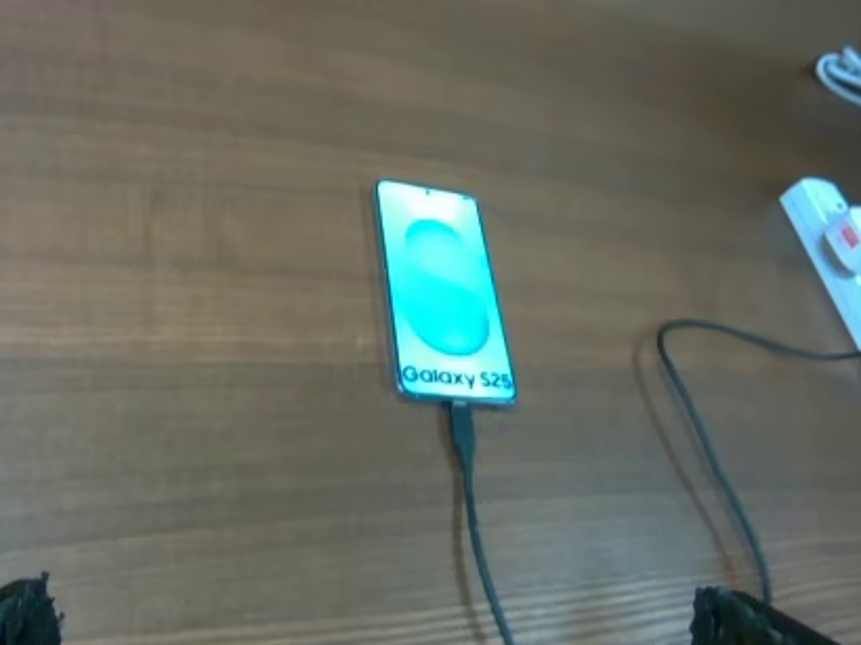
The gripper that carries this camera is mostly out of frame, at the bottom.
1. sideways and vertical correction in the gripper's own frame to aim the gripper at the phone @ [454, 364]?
3.6 centimeters to the right, 8.2 centimeters down
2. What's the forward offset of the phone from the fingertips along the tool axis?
~26.2 centimeters
